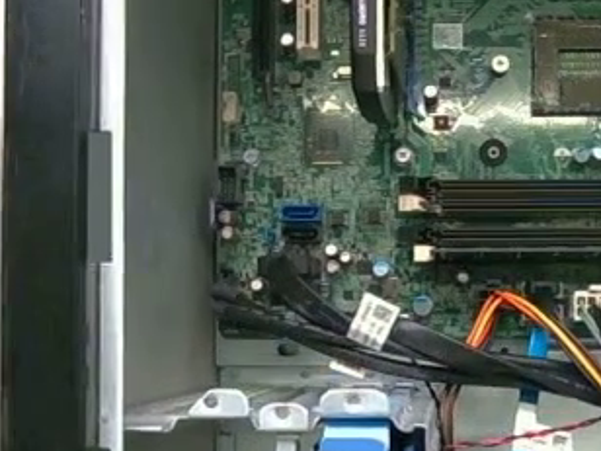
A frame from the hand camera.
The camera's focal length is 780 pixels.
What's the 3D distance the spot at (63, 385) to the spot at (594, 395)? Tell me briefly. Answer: It's about 18.2 cm.
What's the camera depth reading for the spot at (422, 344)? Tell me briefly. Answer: Estimated at 26.3 cm.
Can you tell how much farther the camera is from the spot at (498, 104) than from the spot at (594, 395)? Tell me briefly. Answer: That's about 6.9 cm.
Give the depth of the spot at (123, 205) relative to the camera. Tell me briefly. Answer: About 19.9 cm.
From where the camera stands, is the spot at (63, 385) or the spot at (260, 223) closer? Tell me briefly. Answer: Going with the spot at (63, 385).
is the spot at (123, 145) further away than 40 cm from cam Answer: Nope.
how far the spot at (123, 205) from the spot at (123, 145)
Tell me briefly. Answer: It comes to 1.5 cm.
